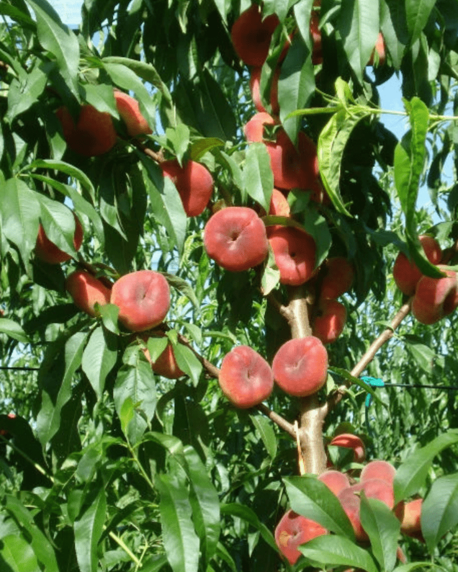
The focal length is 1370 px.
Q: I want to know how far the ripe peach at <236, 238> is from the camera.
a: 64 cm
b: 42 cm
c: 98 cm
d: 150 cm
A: d
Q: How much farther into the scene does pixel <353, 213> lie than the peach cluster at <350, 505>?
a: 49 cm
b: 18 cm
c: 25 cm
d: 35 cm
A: d
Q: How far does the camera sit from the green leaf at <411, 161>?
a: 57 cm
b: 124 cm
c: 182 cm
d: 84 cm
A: b
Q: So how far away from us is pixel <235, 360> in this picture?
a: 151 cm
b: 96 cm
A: a
